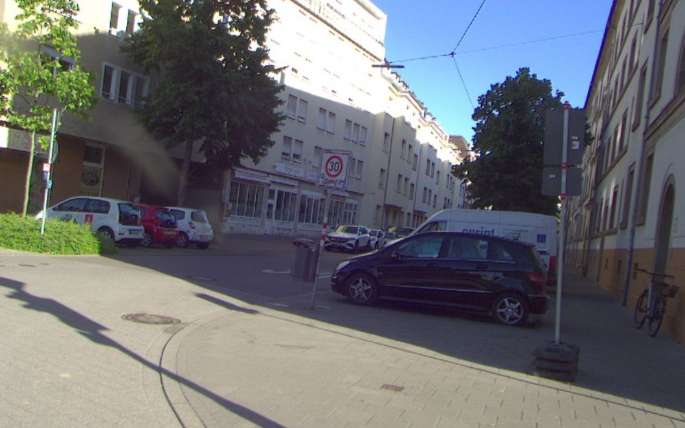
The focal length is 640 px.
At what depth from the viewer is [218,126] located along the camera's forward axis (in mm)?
24752

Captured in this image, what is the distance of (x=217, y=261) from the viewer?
64.8ft

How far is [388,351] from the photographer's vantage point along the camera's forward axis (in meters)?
7.77

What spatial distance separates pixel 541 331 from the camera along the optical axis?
37.1 ft

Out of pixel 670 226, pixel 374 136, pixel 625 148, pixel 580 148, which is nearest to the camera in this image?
pixel 580 148

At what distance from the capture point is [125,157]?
30998 mm

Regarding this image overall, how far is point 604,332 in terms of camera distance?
11.9m

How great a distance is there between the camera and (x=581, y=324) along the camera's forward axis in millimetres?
12925

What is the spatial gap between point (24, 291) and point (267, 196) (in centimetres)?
3372

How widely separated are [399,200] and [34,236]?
157 ft

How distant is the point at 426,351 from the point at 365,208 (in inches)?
1889

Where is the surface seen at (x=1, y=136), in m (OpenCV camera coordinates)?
(-12.98, -2.85, 23.39)

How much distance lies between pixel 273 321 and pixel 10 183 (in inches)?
813

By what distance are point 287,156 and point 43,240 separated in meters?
30.0

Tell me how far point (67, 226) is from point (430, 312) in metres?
9.71

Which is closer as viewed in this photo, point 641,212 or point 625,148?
point 641,212

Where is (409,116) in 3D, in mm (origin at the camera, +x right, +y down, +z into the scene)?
(6234, -8888, 61888)

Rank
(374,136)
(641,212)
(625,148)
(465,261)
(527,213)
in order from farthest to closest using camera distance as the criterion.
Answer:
(374,136) > (625,148) > (527,213) > (641,212) > (465,261)

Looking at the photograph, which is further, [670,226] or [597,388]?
[670,226]

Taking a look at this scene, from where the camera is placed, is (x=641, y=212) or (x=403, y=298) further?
(x=641, y=212)

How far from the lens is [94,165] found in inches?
1163

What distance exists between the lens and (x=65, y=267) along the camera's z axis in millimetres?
12842

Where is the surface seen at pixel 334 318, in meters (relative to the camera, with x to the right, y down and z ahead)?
(-0.14, 1.62, 10.17)
